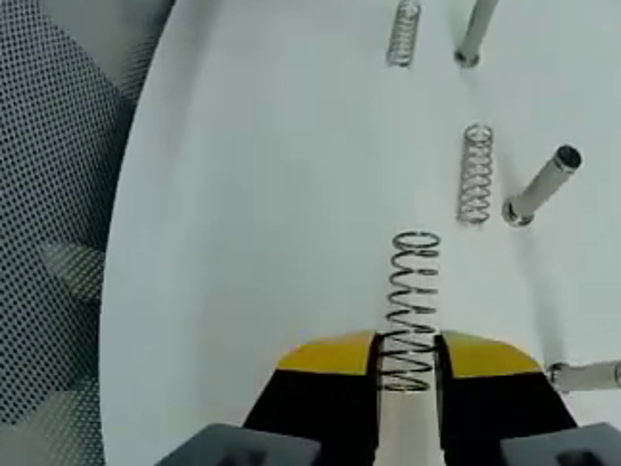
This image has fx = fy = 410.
> Depth reading at the point at <329, 336>, in mm? No need to be exact.
Maybe 173 millimetres.
> What's the 3D distance the point at <343, 228> to the point at <427, 83>, in mm? No need to be exact.
~107 millimetres
> What is the true 3D distance from the point at <591, 41> to the point at <264, 153>, in mm? No need to be exact.
They're about 273 millimetres apart.
> Give me the depth of the point at <591, 41>. Give it in mm. No need to be exact.
Looks like 244 millimetres.
> From where this photo was taken, how far away is the point at <427, 83>, in mm? No need to be exact.
The point at <427, 83> sits about 225 millimetres away.
> Could you estimate how far the point at <291, 52> is from the camera, in mm? No need to be exact.
Approximately 238 millimetres.
